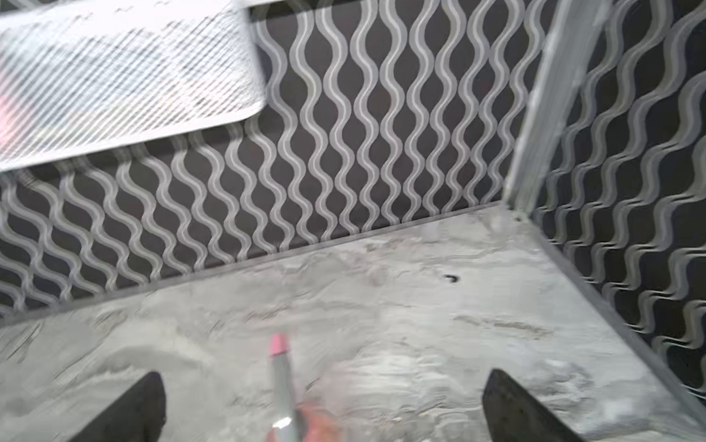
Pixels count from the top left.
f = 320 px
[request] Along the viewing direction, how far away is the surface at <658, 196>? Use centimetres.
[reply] 41.6
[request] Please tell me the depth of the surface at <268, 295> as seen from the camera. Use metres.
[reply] 0.530
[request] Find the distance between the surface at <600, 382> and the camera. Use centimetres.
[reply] 42.0
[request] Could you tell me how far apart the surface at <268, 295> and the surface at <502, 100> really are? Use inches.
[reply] 19.1
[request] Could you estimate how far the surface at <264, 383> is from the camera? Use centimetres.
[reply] 43.4
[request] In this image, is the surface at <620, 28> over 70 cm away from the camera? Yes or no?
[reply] no
